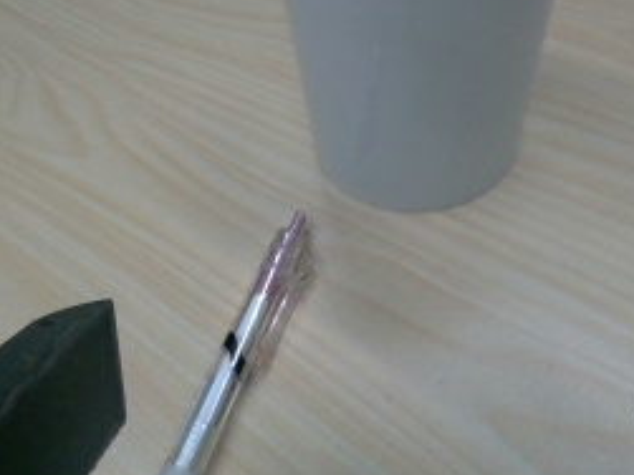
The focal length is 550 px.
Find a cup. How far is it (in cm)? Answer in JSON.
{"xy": [420, 82], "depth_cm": 15.6}
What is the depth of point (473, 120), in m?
0.171
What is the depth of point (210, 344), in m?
0.183
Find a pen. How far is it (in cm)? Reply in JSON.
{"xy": [231, 370], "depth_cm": 17.0}
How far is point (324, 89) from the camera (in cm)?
17.5
